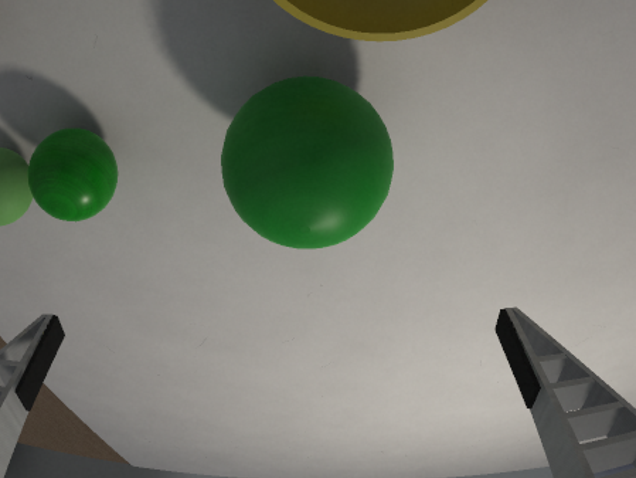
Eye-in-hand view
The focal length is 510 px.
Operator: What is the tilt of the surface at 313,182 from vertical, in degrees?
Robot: 55
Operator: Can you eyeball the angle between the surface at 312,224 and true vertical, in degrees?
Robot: 83
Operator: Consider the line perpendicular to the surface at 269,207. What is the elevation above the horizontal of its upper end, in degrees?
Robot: 66
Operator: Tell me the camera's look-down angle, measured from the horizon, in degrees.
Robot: 38
